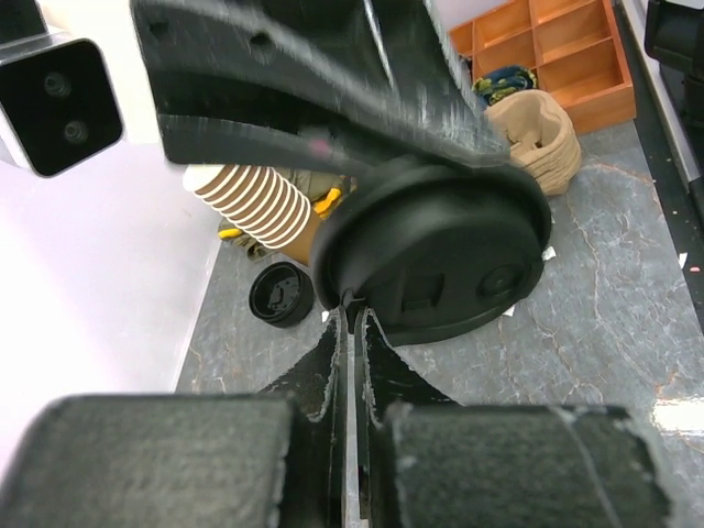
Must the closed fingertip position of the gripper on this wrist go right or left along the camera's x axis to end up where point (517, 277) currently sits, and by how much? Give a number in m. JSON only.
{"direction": "right", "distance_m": 0.058}

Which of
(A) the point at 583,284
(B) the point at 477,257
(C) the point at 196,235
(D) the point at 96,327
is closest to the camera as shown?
(B) the point at 477,257

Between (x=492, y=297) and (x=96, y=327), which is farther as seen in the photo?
(x=96, y=327)

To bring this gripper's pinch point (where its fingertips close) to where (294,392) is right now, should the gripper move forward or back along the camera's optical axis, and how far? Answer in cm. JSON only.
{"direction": "back", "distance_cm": 6.9}

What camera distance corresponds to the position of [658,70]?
0.495 m

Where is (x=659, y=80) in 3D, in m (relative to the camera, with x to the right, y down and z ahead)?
(0.343, -0.211, 0.487)

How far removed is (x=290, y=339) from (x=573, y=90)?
0.499 metres

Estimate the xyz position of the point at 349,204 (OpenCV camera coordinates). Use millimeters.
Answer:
(-3, -19, 133)

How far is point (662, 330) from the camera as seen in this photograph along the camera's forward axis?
0.369 metres

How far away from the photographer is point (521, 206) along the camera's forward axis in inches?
5.44

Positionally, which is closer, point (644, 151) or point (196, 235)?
point (644, 151)

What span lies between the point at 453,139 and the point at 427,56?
0.154ft

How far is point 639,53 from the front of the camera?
522 millimetres

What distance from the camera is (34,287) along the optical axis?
583 millimetres

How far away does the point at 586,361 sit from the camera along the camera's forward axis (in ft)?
1.280

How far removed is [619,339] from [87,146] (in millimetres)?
419

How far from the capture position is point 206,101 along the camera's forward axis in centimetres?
15.4

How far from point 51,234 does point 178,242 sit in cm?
20.8

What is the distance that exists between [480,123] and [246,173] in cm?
41.9

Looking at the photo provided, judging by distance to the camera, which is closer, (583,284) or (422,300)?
(422,300)

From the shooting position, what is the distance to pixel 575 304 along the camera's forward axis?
1.379ft

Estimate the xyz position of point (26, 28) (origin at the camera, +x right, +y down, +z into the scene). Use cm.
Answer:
(-11.0, -7.9, 14.2)

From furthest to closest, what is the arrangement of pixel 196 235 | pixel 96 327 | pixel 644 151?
pixel 196 235, pixel 96 327, pixel 644 151

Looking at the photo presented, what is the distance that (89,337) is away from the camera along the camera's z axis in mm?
629

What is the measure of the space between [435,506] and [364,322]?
0.317 ft

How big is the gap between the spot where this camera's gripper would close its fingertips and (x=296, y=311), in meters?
0.454

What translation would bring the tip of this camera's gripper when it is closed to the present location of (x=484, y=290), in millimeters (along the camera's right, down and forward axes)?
(46, -10, 4)
